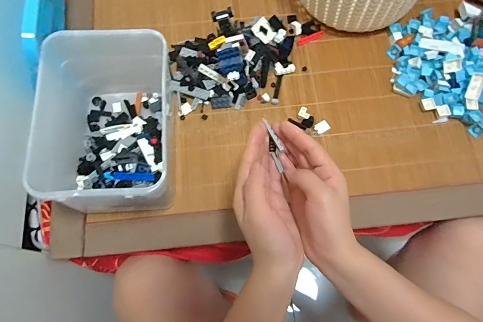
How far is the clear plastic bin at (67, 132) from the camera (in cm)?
43.1
